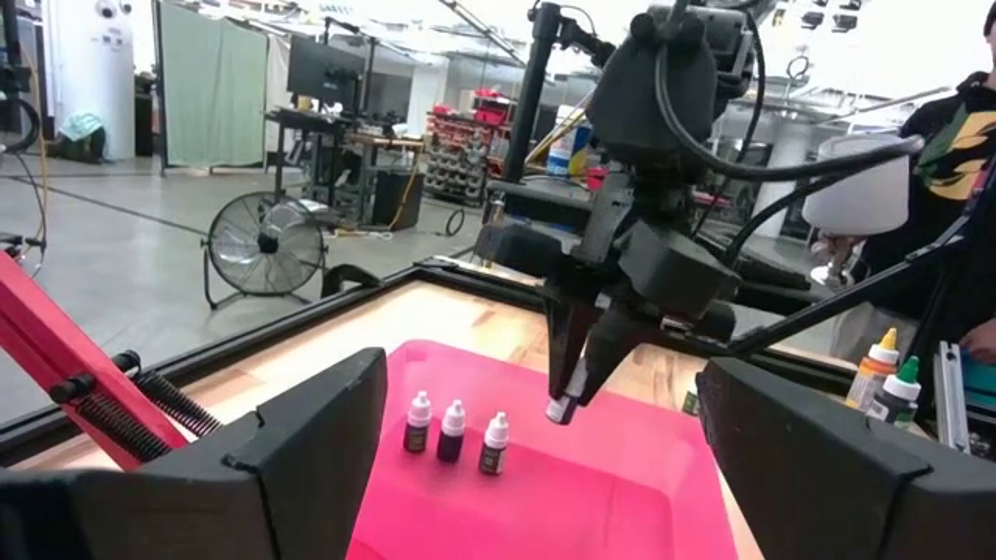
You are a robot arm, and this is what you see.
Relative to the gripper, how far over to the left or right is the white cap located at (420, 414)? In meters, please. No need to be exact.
0.08 to the left

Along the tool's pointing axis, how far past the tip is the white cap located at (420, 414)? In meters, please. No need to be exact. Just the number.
0.27

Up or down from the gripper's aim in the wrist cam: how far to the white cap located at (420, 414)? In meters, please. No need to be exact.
0.19 down

